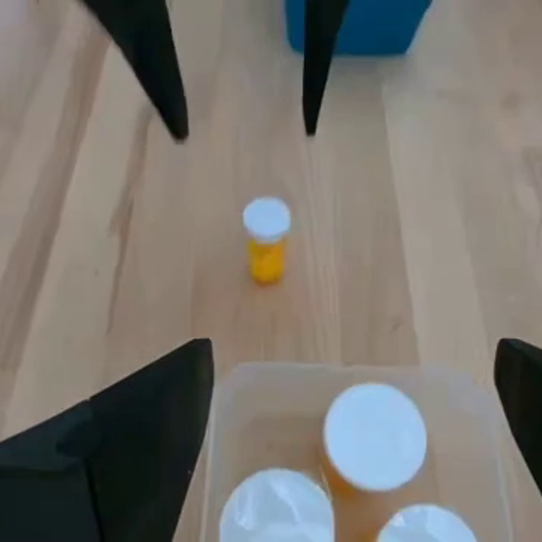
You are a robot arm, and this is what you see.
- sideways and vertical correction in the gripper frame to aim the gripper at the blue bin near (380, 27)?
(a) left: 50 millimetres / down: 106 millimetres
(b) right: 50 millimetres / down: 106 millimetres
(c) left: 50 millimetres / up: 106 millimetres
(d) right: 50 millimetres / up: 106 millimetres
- d
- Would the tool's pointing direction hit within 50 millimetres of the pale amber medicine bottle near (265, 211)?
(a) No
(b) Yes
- b
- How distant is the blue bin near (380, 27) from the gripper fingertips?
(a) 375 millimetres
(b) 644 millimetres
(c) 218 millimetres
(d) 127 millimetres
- a
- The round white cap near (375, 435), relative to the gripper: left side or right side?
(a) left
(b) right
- b
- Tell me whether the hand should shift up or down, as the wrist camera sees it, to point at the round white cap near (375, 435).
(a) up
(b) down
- b
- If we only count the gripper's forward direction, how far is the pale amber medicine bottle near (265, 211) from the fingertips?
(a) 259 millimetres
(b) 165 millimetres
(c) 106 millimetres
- b
